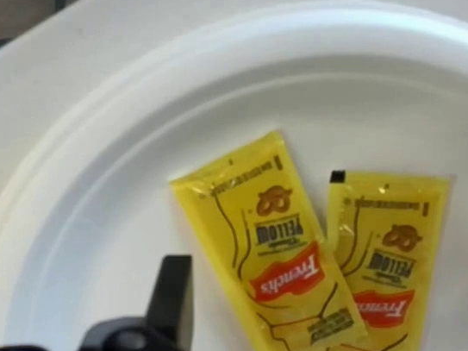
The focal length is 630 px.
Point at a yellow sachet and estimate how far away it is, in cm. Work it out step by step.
Location: (243, 200)
Opposite edges: (220, 279), (321, 232)
Apparent size = sqrt((321 - 220)^2 + (279 - 232)^2) = 111 px
Physical size: about 3.6 cm
Distance = focal length * physical size / apparent size = 630 * 3.6 / 111 = 20.4 cm
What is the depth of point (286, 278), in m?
0.206
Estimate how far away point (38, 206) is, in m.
0.178
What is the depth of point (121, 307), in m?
0.209
